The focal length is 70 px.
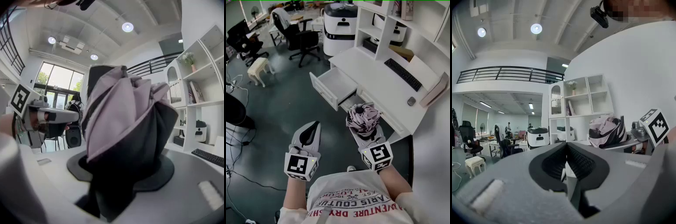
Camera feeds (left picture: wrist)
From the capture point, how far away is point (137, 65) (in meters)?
2.704

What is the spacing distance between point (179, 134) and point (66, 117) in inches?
50.70

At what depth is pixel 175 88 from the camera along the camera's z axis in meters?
0.581

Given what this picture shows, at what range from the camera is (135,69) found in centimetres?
279.6

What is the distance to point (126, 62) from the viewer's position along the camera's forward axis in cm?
328.8

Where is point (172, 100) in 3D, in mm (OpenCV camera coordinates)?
(785, -145, 657)

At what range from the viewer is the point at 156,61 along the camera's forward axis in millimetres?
2012

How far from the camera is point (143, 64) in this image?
2474mm

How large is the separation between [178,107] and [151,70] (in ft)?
8.237

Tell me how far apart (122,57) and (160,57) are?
2439 mm

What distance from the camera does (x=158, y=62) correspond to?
1.954 meters

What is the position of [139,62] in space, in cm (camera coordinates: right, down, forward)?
(134.8, -250.1, 267.5)

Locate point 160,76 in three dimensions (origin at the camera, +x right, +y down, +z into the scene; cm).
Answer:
(169.4, -126.4, 180.9)

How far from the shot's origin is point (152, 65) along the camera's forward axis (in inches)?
85.22

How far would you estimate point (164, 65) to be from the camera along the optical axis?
1.813m
